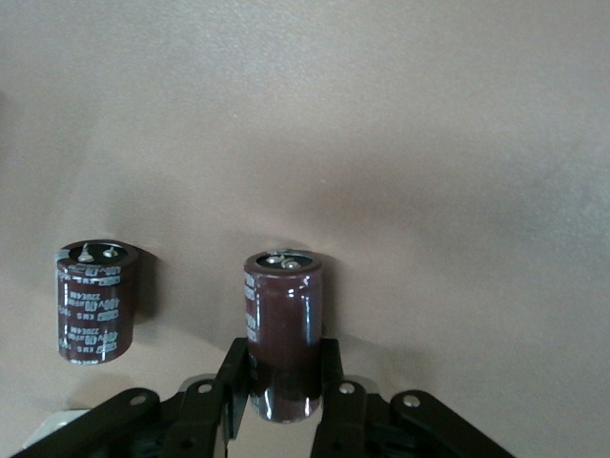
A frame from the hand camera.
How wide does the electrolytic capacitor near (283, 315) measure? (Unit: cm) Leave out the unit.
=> 2.8
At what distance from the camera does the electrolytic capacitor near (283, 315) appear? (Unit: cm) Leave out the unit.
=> 13.2
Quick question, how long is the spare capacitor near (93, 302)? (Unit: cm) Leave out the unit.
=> 5.3
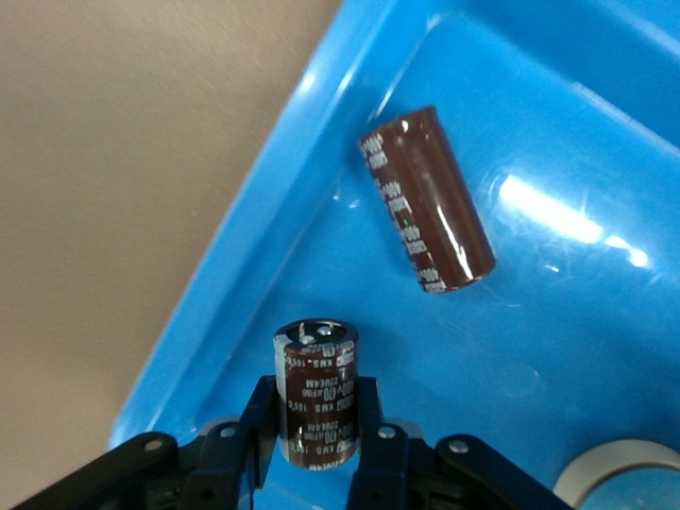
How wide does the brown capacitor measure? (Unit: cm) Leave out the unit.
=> 2.7
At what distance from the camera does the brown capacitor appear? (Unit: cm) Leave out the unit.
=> 13.4
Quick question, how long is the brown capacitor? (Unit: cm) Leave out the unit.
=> 5.2
